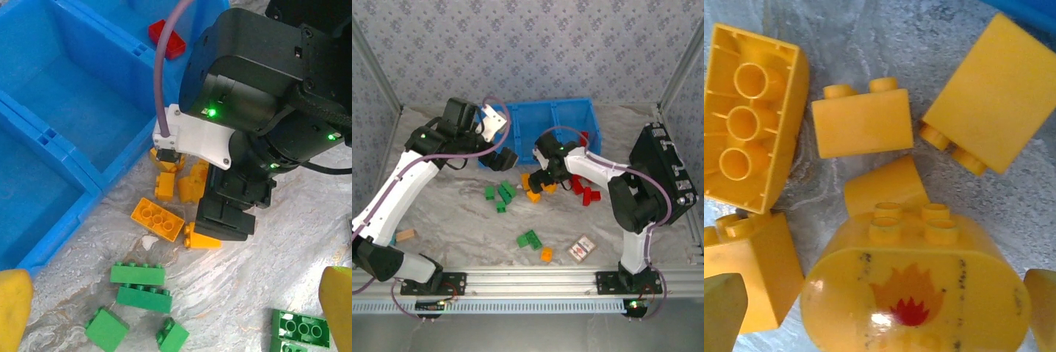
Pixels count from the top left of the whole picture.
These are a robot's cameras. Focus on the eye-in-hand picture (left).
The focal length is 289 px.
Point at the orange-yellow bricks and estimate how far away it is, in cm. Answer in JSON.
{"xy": [158, 218], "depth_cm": 37.6}
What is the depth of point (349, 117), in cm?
15.9
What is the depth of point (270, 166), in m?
0.241
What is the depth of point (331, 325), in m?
0.087
